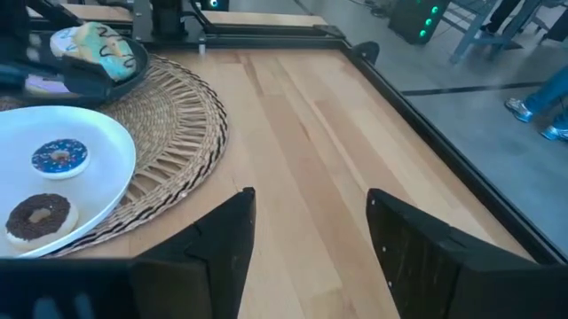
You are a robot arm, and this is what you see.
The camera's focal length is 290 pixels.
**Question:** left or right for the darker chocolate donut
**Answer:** left

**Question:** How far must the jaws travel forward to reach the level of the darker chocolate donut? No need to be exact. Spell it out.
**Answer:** one hundred twenty-eight millimetres

